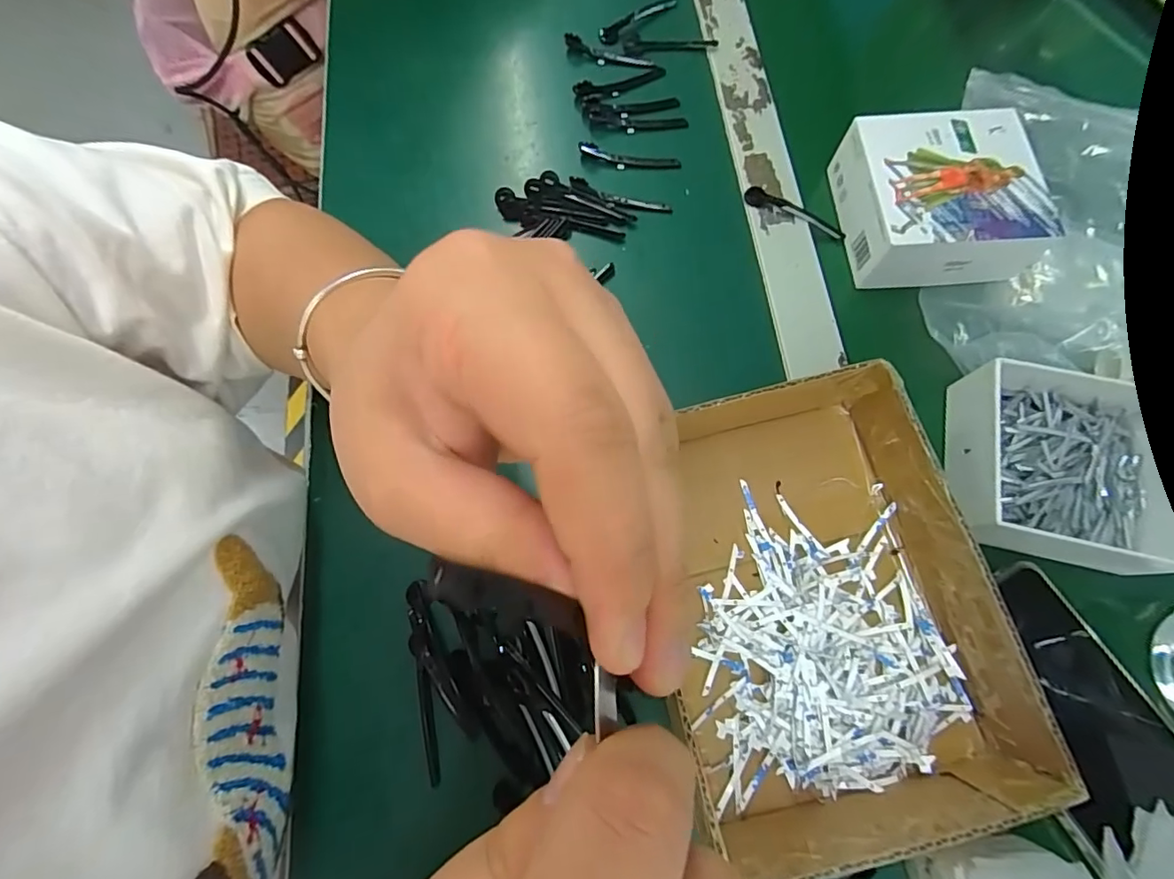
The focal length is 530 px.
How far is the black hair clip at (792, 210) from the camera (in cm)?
37.1
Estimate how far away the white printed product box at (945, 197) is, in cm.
34.8
